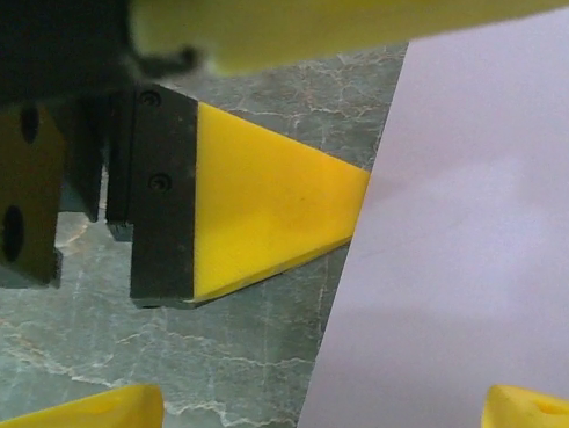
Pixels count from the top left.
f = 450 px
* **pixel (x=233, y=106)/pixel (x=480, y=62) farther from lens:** Pixel (x=233, y=106)
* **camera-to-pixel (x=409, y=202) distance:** 148 mm
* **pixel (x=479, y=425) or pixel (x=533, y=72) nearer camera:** Pixel (x=479, y=425)
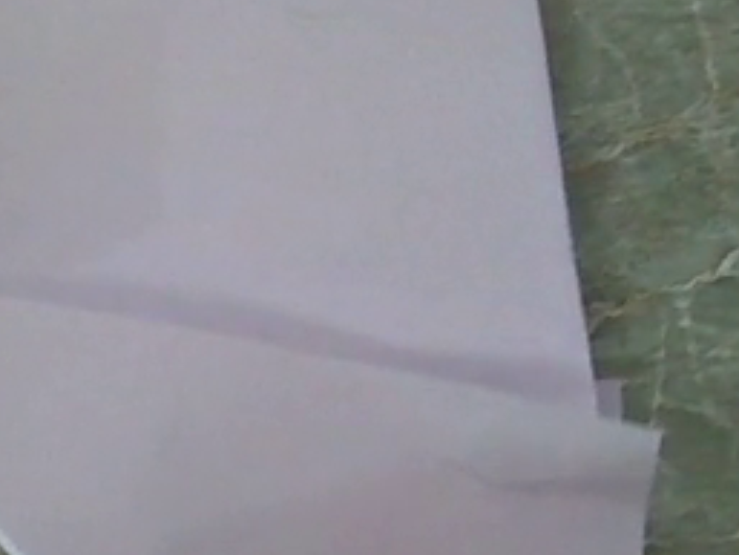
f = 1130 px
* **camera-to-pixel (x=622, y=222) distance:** 156 mm
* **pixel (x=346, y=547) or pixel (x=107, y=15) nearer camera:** Pixel (x=346, y=547)
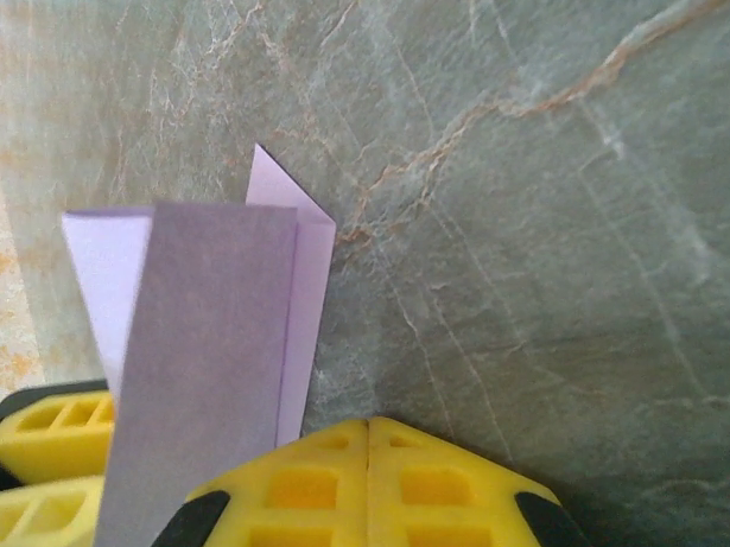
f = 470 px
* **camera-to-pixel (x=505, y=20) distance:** 59 mm
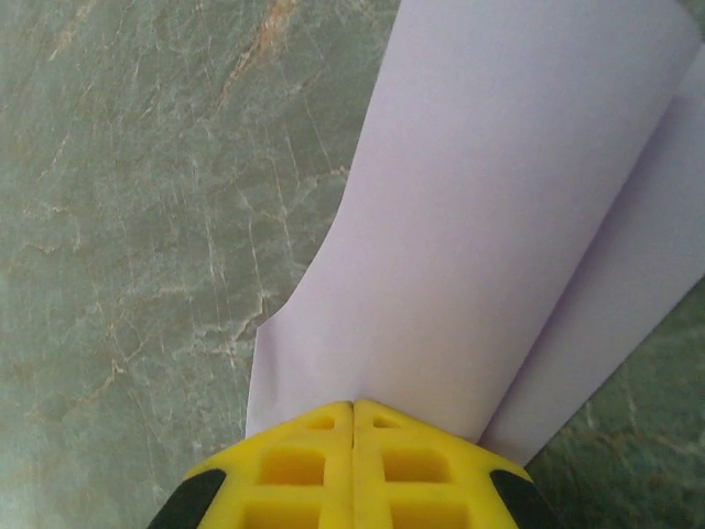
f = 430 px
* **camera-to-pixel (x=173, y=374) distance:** 149 mm
